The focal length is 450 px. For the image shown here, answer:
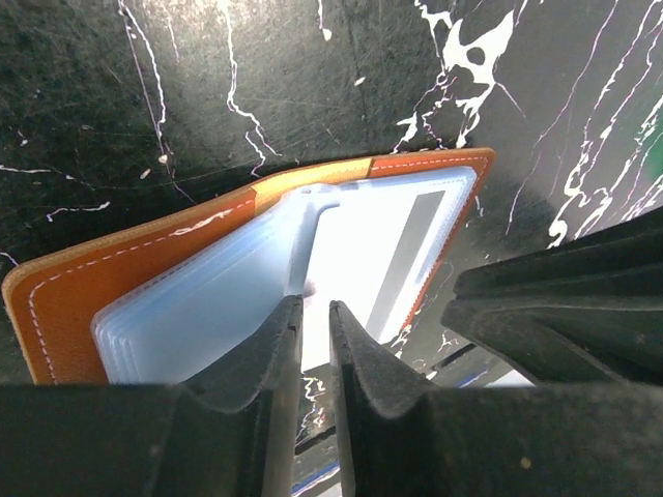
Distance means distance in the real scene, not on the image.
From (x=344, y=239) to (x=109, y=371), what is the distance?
0.079m

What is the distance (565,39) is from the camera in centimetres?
15.6

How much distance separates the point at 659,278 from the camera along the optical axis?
12.6 cm

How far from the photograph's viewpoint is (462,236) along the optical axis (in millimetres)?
214

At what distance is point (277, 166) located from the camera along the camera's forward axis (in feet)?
0.403

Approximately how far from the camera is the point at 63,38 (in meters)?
0.077

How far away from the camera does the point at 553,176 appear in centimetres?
22.5

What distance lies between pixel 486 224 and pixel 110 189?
17.4 centimetres

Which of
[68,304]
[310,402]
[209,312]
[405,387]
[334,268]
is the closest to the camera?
[405,387]

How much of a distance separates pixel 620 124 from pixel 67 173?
24.5 cm

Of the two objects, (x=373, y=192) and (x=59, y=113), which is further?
(x=373, y=192)

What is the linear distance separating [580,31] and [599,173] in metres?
0.122

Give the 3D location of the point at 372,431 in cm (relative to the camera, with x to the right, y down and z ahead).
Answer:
(0.4, 1.9, 4.6)

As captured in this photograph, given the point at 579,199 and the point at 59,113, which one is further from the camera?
the point at 579,199

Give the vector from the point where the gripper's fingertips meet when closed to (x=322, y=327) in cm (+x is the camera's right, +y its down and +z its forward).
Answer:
(0.3, 1.2, 2.7)

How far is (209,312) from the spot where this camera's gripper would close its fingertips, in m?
0.036

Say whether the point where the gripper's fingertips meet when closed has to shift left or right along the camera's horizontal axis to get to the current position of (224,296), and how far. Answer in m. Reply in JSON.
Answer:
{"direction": "left", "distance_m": 0.025}

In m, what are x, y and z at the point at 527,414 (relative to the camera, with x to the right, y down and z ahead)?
(0.014, 0.012, 0.032)

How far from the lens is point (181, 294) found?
0.117 metres

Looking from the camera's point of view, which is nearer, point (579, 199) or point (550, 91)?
point (550, 91)

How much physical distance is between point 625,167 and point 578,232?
0.053 metres

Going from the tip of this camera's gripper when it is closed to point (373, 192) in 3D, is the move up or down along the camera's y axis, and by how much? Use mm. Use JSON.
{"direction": "up", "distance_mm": 37}

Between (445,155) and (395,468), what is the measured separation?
129 millimetres

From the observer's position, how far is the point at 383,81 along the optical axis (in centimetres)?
12.4

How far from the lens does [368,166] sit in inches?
5.47

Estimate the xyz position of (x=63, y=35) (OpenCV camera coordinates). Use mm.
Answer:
(-47, -37, 76)

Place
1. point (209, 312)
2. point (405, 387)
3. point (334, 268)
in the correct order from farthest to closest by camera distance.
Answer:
point (334, 268), point (209, 312), point (405, 387)
